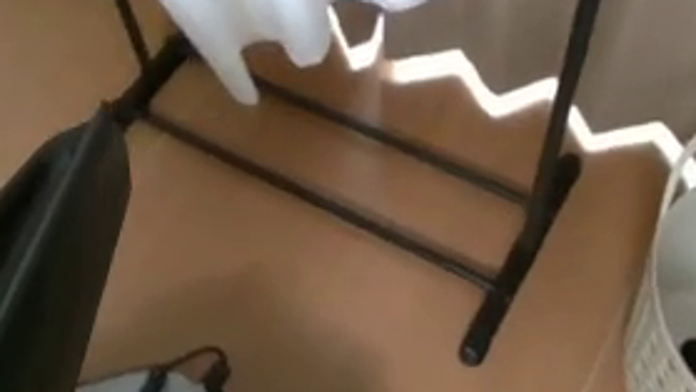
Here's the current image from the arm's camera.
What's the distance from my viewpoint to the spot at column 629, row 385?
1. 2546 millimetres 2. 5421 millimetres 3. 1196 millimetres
3. 1196 millimetres
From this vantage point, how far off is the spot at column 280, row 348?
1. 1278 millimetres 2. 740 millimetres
1. 1278 millimetres
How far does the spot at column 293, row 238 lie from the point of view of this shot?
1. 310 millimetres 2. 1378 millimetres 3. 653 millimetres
2. 1378 millimetres
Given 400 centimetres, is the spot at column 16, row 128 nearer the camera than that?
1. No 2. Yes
2. Yes
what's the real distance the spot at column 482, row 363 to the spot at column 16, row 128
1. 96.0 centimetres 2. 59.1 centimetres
1. 96.0 centimetres
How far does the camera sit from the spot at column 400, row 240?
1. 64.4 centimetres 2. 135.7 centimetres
2. 135.7 centimetres
